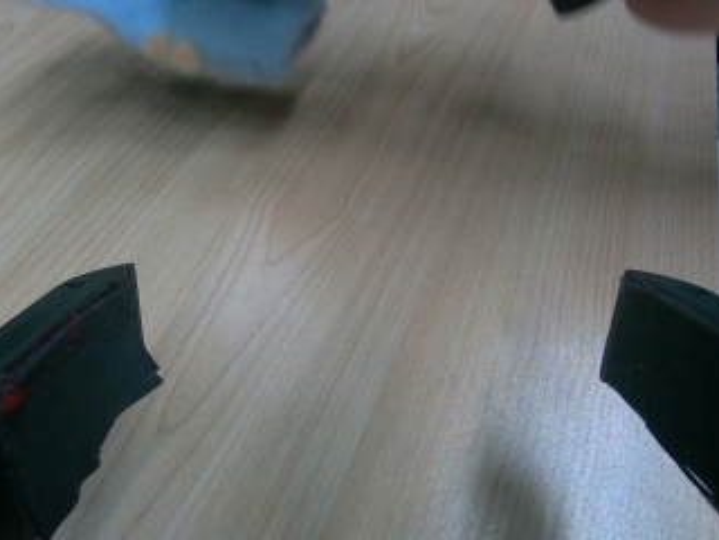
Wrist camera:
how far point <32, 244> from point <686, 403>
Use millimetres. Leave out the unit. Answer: 187
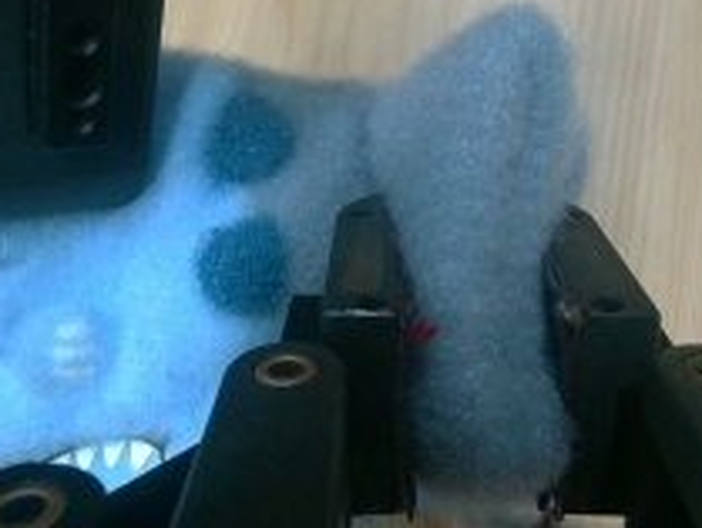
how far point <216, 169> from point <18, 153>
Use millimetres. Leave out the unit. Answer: 26
